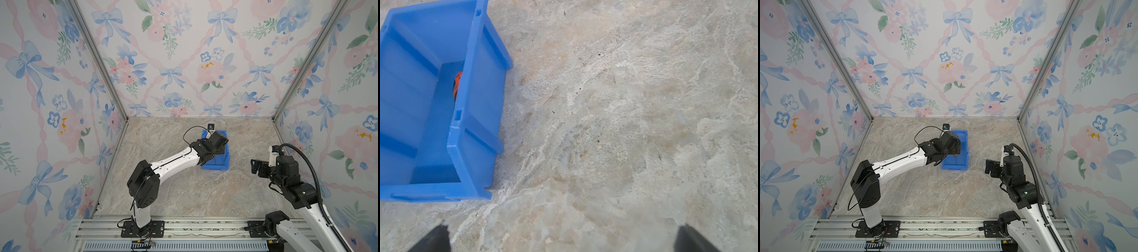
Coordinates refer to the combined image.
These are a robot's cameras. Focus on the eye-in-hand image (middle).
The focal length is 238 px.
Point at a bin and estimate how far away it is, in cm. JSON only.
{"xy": [395, 111], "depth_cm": 33.1}
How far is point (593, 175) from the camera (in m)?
0.303
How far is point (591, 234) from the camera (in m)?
0.276
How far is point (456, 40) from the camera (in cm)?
38.2
